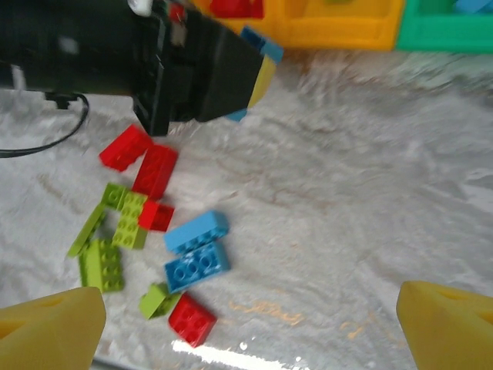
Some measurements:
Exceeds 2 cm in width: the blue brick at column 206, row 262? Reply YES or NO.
YES
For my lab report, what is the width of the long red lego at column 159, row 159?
approx. 3.6 cm
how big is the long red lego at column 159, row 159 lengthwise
approx. 6.1 cm
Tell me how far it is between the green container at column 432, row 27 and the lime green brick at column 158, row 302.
approx. 36.3 cm
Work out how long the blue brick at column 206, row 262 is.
approx. 6.7 cm
